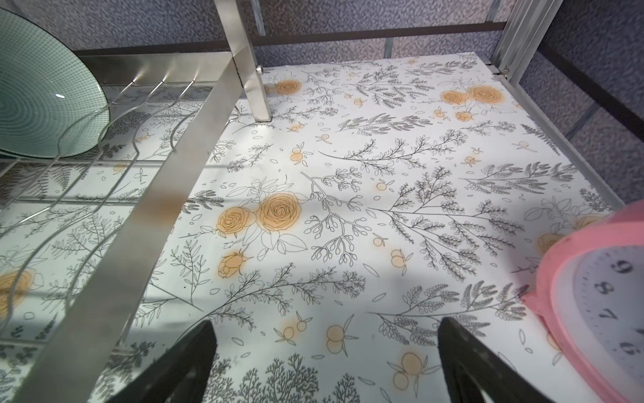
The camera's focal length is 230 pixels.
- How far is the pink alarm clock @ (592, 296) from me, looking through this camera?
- 11.9cm
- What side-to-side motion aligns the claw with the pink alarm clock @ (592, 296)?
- Right 14.1cm
